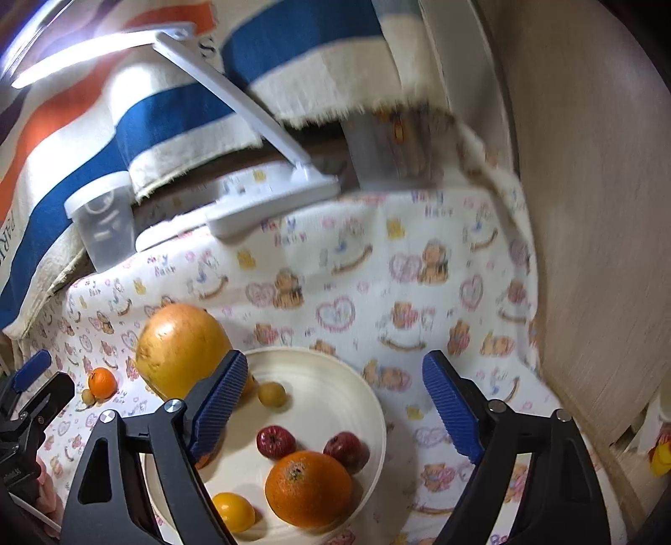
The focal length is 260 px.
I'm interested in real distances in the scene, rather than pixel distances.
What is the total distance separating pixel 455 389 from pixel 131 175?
363 mm

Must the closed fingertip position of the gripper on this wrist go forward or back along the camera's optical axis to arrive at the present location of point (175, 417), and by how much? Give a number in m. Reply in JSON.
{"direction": "back", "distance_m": 0.069}

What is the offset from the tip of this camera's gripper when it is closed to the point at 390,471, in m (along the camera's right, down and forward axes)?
(0.038, 0.097, 0.014)

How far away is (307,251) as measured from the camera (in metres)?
0.216

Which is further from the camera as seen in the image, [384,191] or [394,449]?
[384,191]

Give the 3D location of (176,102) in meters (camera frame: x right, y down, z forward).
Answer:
(-0.183, -0.208, 0.199)

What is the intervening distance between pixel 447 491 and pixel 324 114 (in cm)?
27.5

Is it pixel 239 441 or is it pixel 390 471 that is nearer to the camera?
pixel 390 471

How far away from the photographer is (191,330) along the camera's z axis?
15.9 centimetres

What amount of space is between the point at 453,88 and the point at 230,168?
0.988ft

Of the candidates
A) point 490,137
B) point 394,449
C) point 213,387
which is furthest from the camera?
point 490,137

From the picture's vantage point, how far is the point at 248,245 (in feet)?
0.695

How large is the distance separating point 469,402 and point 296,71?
0.711ft

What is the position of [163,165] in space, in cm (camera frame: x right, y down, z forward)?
(-19.0, -12.9, 21.6)

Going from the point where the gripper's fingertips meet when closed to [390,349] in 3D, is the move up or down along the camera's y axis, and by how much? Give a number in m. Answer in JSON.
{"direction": "down", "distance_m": 0.023}

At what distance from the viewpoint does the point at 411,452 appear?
0.157m

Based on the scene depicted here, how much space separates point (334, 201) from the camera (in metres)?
0.221

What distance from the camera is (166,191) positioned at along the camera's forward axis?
0.979 ft

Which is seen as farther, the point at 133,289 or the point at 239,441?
the point at 133,289

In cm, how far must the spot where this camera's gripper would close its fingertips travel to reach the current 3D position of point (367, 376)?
11.4

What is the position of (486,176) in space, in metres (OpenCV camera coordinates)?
(0.143, -0.100, 0.198)

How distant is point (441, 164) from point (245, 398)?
1.042ft

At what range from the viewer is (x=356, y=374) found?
0.632 ft

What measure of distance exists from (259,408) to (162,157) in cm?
27.8

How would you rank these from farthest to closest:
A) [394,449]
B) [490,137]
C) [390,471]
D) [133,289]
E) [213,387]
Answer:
[133,289], [490,137], [394,449], [390,471], [213,387]

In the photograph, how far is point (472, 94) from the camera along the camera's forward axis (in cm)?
19.9

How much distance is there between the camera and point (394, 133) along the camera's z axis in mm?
187
